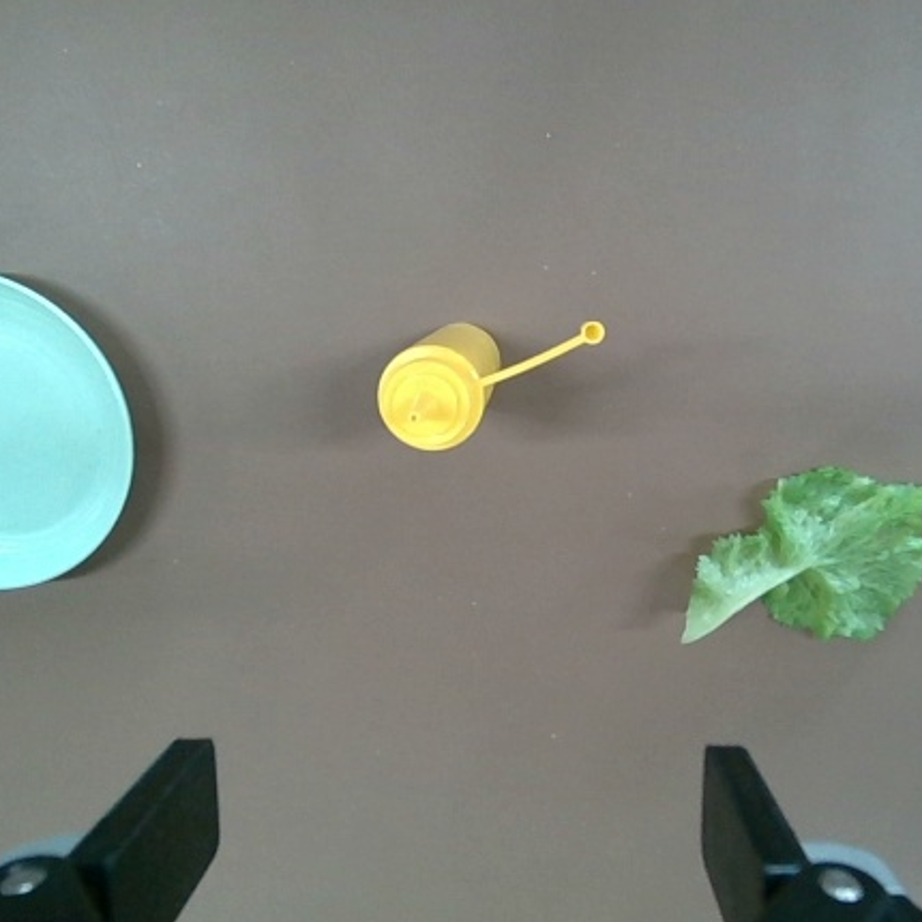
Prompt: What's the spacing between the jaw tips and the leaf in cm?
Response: 40.1cm

